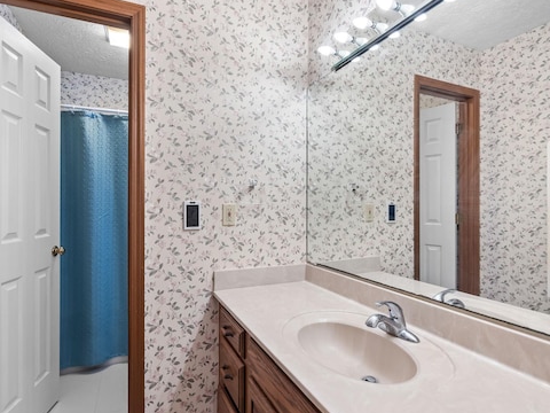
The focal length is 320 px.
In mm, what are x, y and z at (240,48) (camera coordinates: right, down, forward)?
(-180, -815, 1658)

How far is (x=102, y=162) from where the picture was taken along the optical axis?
94.7 inches

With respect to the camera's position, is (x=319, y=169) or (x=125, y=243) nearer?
(x=319, y=169)

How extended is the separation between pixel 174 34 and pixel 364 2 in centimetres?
90

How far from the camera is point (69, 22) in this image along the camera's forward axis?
199 cm

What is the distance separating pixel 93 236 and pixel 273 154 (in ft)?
5.18

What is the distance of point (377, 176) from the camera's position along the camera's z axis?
1413mm

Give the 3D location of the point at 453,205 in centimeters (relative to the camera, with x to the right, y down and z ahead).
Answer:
(61, 0, 108)

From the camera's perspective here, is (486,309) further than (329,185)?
No

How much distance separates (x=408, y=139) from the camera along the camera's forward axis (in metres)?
1.26

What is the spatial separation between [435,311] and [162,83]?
1.47m

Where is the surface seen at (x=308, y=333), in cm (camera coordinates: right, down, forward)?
(12, 46, 113)

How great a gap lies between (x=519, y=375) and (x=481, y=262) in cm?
33

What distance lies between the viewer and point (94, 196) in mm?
2373

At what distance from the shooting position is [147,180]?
1.45m

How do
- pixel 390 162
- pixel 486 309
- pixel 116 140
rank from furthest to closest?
pixel 116 140
pixel 390 162
pixel 486 309

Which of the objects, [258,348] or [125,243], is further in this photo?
[125,243]

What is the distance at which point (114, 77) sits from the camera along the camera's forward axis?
276cm

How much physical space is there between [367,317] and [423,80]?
0.91m

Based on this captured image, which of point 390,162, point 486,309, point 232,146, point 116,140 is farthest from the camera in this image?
point 116,140

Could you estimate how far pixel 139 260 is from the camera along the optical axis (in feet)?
4.63

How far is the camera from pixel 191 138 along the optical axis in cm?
154

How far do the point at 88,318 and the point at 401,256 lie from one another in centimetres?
225
